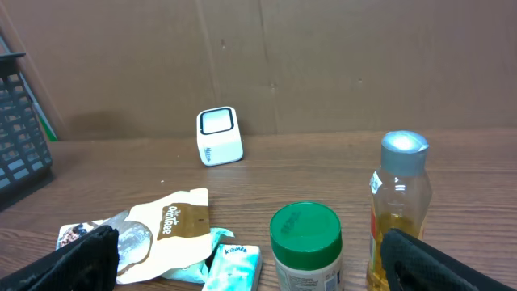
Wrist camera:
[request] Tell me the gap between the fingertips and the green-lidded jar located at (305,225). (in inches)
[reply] The distance from the fingertips to the green-lidded jar located at (305,225) is 6.3 in.
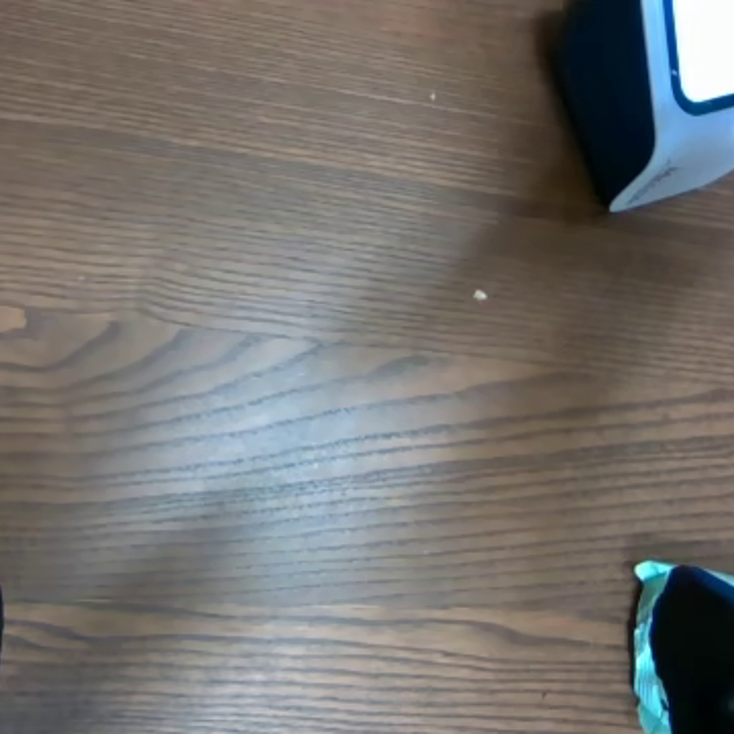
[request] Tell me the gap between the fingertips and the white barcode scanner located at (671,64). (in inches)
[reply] The distance from the fingertips to the white barcode scanner located at (671,64) is 12.6 in.
